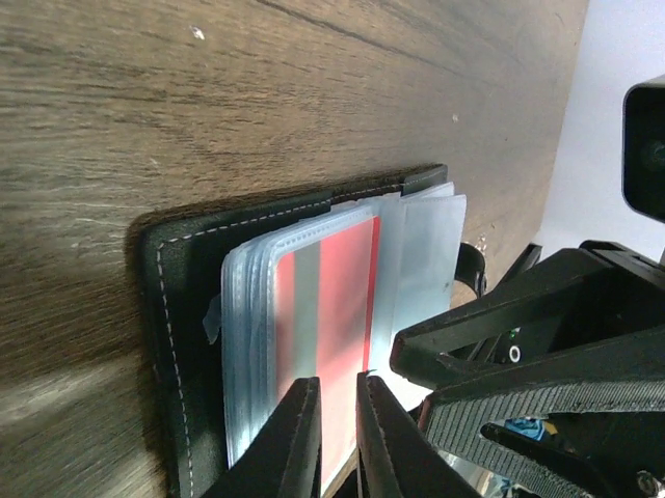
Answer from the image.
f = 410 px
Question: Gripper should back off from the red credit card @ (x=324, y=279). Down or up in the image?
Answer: Down

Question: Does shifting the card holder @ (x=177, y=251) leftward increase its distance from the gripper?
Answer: Yes

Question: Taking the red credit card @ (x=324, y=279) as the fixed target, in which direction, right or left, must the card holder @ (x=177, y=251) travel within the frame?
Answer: Right

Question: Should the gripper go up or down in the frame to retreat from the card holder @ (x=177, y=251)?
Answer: Down

